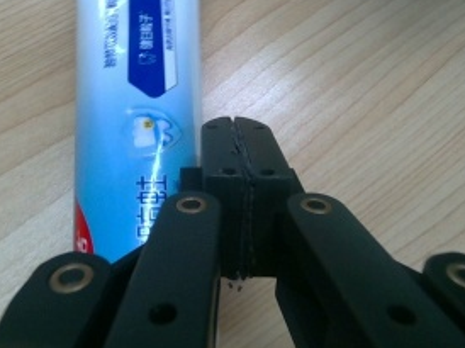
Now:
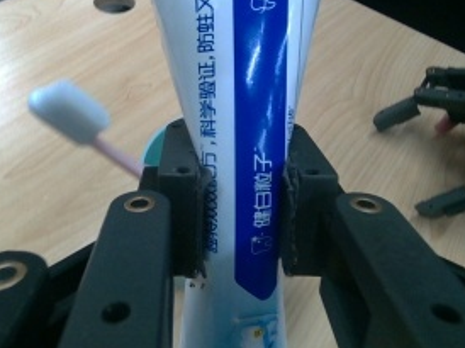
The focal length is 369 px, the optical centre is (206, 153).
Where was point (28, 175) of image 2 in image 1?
out of view
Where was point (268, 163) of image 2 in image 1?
moved
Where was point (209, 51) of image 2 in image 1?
moved
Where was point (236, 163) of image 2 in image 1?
moved
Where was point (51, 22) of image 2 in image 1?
out of view
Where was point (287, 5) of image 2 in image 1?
moved
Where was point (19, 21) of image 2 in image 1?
out of view
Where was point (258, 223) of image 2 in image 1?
moved
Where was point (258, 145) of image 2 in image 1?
moved
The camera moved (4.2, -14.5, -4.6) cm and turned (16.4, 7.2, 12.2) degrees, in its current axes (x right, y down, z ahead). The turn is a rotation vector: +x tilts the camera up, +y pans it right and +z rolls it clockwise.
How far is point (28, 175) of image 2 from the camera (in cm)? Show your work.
Match in image 1: out of view, so can't triangulate
Estimated depth ≈ 28.8 cm
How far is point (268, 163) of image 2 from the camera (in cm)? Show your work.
Match in image 1: it moved, so can't triangulate
Estimated depth ≈ 8.7 cm
